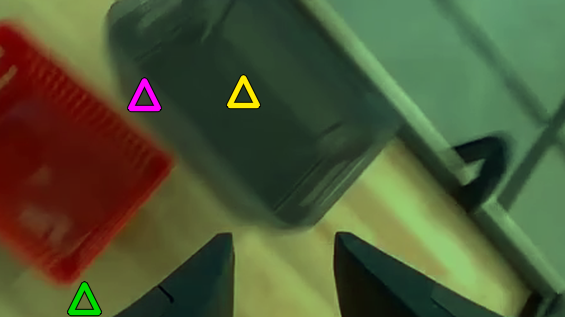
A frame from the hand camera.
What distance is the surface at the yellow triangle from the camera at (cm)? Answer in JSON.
{"result_cm": 40}
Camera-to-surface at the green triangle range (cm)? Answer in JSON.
{"result_cm": 31}
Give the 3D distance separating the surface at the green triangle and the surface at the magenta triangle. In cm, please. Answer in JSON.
{"result_cm": 17}
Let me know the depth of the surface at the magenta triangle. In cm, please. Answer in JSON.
{"result_cm": 31}
